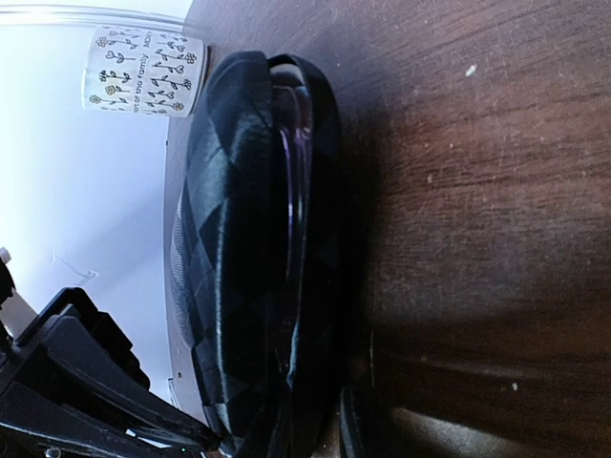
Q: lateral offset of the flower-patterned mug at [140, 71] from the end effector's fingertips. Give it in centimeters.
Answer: The off-center distance of the flower-patterned mug at [140, 71] from the gripper centerline is 15.6 centimeters left.
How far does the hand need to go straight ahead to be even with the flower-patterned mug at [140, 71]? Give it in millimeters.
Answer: Along the gripper's pointing direction, the flower-patterned mug at [140, 71] lies ahead of the fingertips by 217 millimeters.
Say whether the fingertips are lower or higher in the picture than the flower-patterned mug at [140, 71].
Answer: In the picture, the fingertips appear lower than the flower-patterned mug at [140, 71].
